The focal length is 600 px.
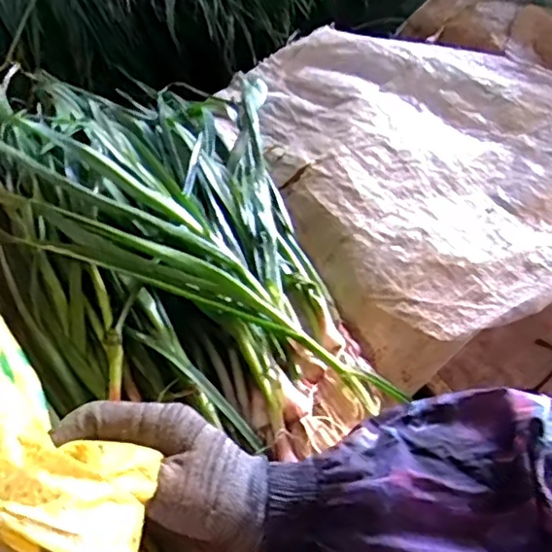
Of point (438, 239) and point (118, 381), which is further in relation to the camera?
point (438, 239)

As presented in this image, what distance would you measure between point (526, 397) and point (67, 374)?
11.61 inches

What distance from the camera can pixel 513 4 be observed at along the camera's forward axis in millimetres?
786

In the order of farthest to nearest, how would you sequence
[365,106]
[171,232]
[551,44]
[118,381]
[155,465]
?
1. [551,44]
2. [365,106]
3. [171,232]
4. [118,381]
5. [155,465]

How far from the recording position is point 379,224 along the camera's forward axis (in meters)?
0.517

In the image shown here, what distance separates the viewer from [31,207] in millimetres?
471

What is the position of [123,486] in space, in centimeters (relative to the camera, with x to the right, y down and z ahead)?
(-6.7, 9.3, 27.0)

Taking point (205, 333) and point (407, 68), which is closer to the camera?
point (205, 333)

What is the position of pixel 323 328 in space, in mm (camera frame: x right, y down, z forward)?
(37, 41, 466)

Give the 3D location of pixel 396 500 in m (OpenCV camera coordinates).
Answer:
(0.061, 0.113, 0.298)

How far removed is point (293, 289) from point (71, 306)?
0.557ft

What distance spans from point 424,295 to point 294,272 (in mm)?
111

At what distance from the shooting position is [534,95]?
2.042 feet

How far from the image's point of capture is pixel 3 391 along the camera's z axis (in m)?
0.278

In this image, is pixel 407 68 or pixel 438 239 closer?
pixel 438 239

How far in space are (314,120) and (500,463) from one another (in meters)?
0.455

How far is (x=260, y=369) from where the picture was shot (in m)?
0.399

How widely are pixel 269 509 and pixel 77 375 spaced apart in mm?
180

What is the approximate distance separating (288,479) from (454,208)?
30.7cm

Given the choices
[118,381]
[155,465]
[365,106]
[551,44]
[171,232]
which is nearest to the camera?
[155,465]

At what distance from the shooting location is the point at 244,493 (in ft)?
1.006

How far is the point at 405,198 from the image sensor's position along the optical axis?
537 millimetres

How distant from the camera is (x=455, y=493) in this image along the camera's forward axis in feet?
0.990
